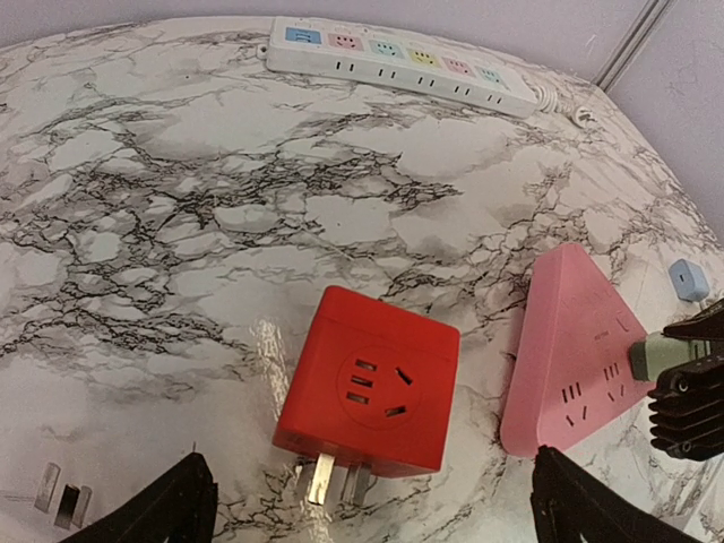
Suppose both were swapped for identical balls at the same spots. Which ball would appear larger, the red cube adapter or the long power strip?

the red cube adapter

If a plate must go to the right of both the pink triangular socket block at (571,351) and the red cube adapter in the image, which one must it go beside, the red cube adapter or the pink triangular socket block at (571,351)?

the pink triangular socket block

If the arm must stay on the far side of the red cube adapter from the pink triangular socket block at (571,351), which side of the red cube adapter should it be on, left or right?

left

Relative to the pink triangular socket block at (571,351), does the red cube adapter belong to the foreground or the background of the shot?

the foreground

